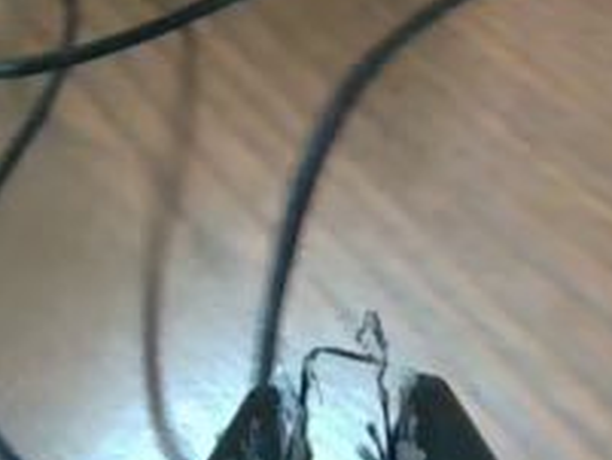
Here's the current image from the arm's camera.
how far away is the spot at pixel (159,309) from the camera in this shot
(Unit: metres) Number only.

0.323

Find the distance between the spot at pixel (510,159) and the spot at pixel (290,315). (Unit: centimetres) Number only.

8.2

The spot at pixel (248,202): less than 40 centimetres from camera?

Yep.

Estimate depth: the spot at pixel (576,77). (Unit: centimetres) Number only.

28.5

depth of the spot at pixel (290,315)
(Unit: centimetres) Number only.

30.9

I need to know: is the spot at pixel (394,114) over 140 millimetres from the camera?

Yep.

